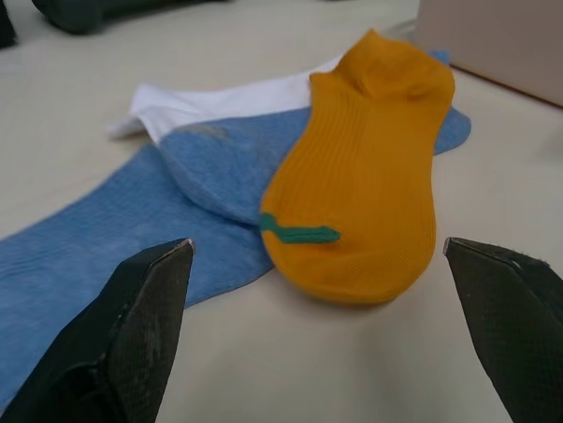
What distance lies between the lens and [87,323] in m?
0.062

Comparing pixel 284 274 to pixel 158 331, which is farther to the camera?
pixel 284 274

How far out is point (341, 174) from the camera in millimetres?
192

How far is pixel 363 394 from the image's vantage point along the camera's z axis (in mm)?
119

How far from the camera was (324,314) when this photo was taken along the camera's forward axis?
0.146 m

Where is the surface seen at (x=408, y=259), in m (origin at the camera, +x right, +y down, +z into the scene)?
(0.054, 0.021, 0.158)

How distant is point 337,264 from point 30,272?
124mm

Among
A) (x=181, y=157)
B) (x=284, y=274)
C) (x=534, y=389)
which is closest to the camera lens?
(x=534, y=389)

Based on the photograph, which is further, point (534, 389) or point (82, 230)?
point (82, 230)

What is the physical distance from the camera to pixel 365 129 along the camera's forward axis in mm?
227

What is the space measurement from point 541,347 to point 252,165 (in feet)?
0.472

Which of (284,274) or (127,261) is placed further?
(284,274)

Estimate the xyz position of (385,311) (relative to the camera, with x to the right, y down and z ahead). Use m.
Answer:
(0.041, 0.040, 0.146)

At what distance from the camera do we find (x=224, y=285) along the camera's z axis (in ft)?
0.500

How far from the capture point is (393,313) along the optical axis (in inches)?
5.71

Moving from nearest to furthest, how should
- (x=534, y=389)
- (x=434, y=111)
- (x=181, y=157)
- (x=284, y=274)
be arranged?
(x=534, y=389)
(x=284, y=274)
(x=181, y=157)
(x=434, y=111)

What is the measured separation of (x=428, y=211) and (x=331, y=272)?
0.235ft

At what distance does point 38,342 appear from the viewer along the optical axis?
0.127m

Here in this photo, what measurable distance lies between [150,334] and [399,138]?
0.648ft

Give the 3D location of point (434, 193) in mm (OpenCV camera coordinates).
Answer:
(86, -10, 206)

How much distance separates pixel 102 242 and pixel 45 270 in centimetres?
2.4

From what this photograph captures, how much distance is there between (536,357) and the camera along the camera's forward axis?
6.5cm

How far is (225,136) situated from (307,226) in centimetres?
7.0
